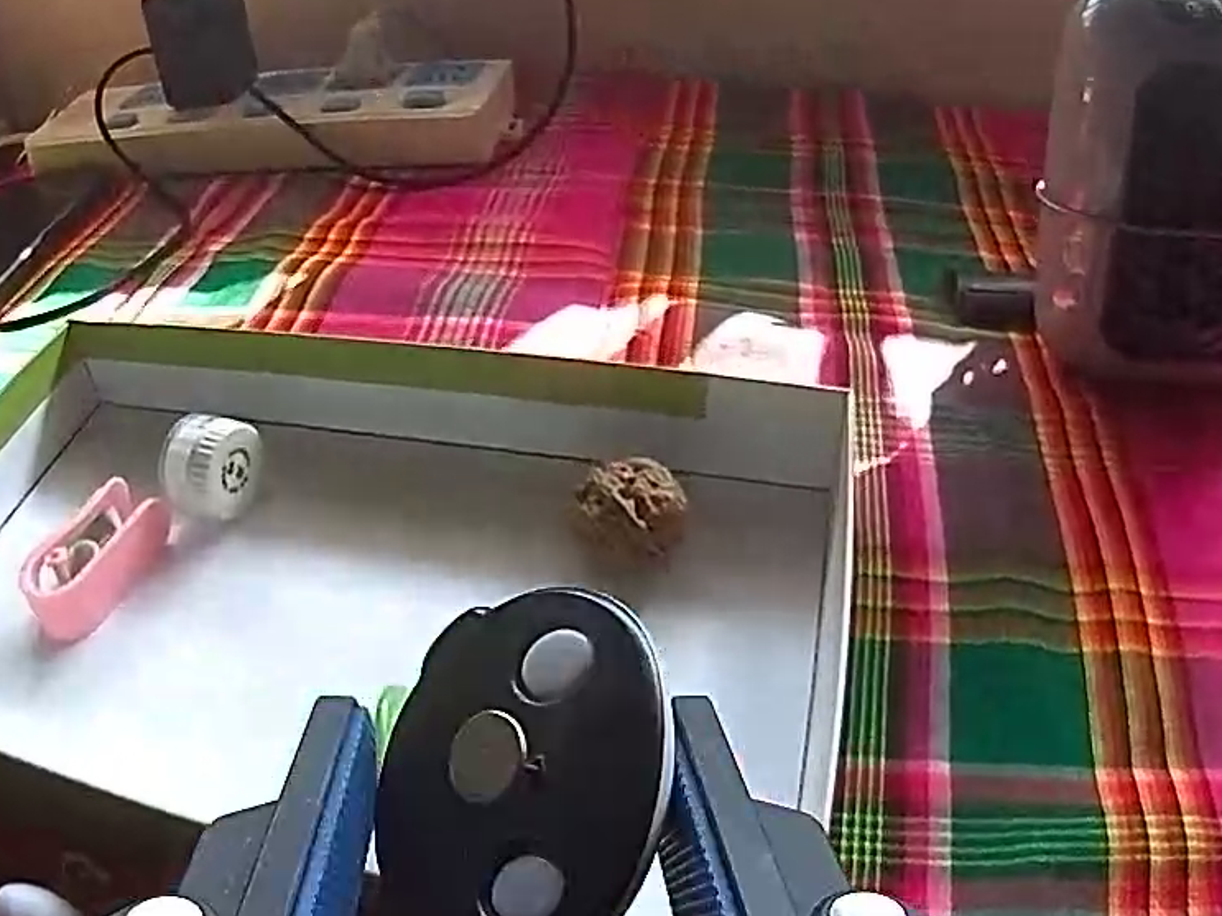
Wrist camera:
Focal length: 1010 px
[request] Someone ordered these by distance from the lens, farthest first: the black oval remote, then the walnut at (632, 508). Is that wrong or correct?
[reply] wrong
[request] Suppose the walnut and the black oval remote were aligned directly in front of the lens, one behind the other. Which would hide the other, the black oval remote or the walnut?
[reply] the black oval remote
